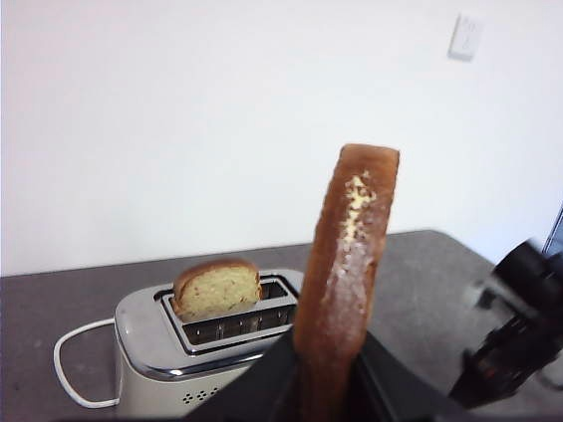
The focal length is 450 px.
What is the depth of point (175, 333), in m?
0.470
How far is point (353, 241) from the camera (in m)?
0.101
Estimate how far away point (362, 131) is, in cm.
106.5
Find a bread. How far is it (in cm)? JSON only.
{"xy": [347, 289], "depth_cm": 10.0}
